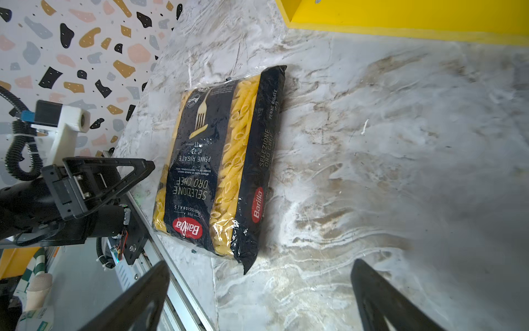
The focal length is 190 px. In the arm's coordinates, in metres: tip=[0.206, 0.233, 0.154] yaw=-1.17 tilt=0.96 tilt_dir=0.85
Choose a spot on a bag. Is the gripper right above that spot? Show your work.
Bag: pixel (215, 173)
Where the gripper would land: (324, 253)
Gap right in the picture: about -0.118 m
Gap up in the picture: about 0.091 m
Picture right, in the arm's axes = (cos(yaw), sin(yaw)) = (cos(-1.17), sin(-1.17)) = (0.390, -0.921)
Picture up, in the arm's axes = (-sin(yaw), cos(yaw)) = (0.921, 0.390)
Move = gap right * picture right + gap up * picture up = -0.118 * (0.390, -0.921) + 0.091 * (0.921, 0.390) = (0.038, 0.144) m
Target = tip + move = (0.206, 0.233) + (0.038, 0.144) = (0.244, 0.377) m
Length of the move = sqrt(0.038^2 + 0.144^2) = 0.149 m
Lined up (within 0.02 m)? 0.149 >= 0.02, so no
